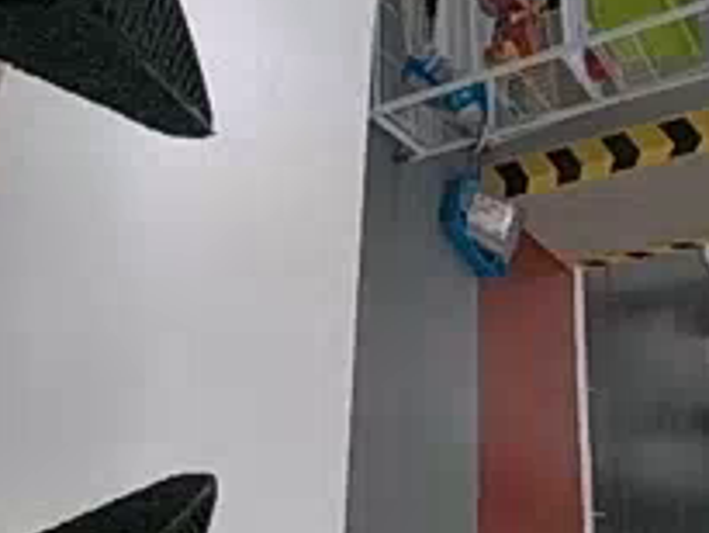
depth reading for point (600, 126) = 226.1 cm
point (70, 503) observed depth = 32.6 cm
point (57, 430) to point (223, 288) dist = 11.4 cm
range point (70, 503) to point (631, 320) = 377.7 cm
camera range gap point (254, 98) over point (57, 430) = 13.4 cm
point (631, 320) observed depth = 376.0 cm
